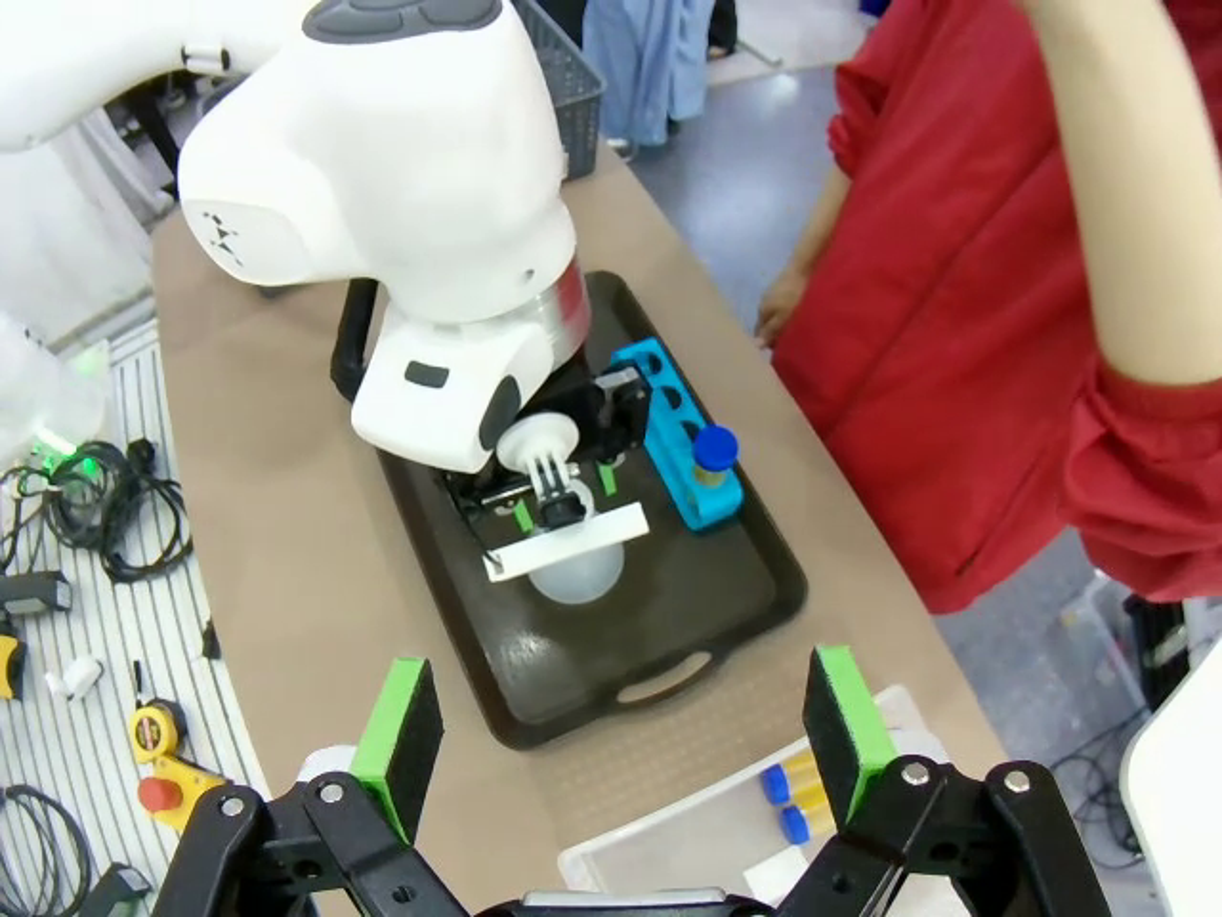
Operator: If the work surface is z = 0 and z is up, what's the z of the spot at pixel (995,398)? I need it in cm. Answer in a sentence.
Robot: Measured up from the work surface, the spot at pixel (995,398) is at 17.2 cm.
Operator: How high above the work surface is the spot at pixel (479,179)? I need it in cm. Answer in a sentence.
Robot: Relative to the work surface, the height of the spot at pixel (479,179) is 40.9 cm.
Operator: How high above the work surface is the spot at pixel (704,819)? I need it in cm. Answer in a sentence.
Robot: Measured up from the work surface, the spot at pixel (704,819) is at 0.0 cm.
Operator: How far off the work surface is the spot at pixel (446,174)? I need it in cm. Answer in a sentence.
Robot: Measured up from the work surface, the spot at pixel (446,174) is at 41.5 cm.
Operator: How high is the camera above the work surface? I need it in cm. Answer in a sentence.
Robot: The lens's height over the work surface is 58.0 cm.
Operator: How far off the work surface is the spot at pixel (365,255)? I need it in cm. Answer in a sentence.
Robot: Relative to the work surface, the height of the spot at pixel (365,255) is 37.6 cm.
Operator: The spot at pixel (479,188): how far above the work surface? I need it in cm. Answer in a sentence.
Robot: The spot at pixel (479,188) is 40.5 cm above the work surface.
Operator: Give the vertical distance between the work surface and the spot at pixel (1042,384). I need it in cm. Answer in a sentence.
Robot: The spot at pixel (1042,384) is 21.2 cm above the work surface.
